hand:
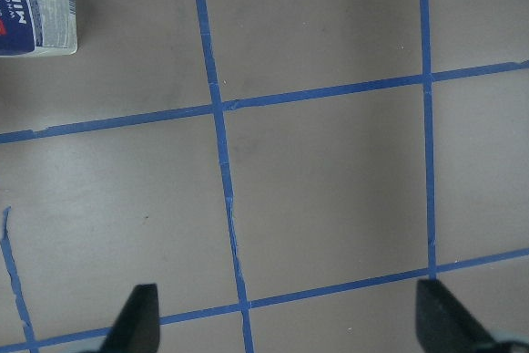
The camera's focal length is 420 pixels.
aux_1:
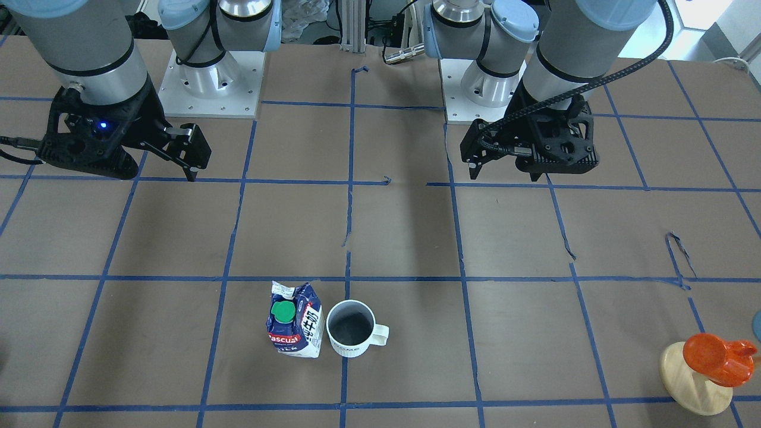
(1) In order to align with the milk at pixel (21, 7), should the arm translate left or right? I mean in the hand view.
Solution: Left.
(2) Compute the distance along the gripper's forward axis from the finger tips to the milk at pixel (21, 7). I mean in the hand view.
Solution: Approximately 6.0 in.
